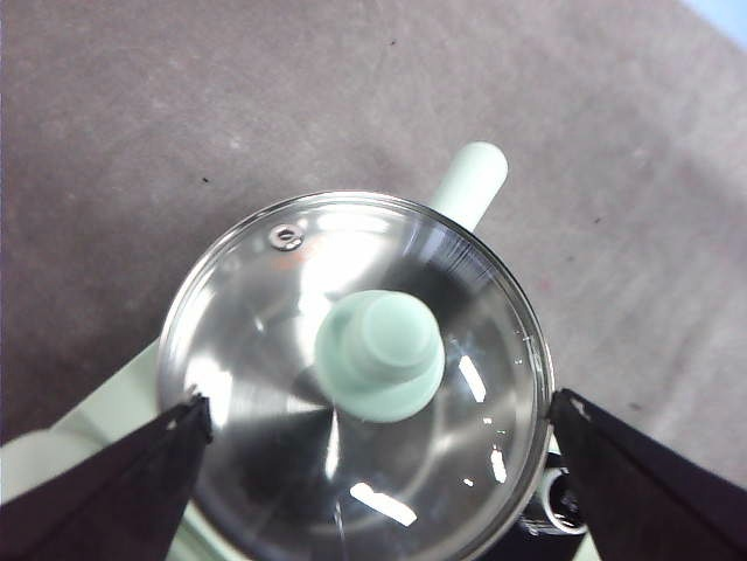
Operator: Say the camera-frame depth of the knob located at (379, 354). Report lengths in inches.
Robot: 6.7
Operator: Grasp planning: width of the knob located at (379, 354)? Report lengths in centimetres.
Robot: 5.0
